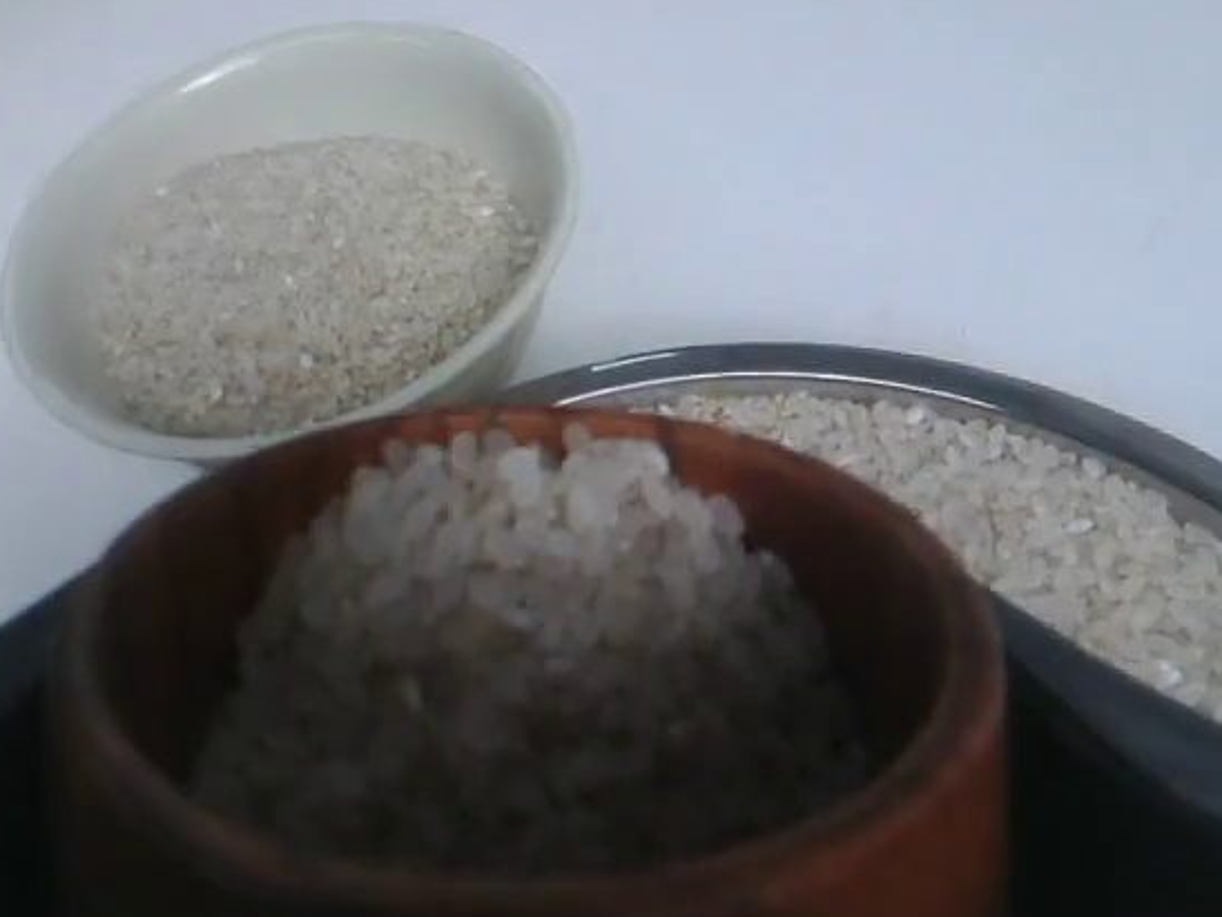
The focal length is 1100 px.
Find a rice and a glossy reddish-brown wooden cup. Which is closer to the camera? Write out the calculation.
Rice: at (282, 284), depth ≈ 24.6 cm
Glossy reddish-brown wooden cup: at (897, 869), depth ≈ 7.0 cm
Compare the depths: 7.0 < 24.6
Closer to the camera: glossy reddish-brown wooden cup
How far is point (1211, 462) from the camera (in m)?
0.186
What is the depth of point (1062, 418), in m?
0.196
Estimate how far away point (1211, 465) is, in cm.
18.5
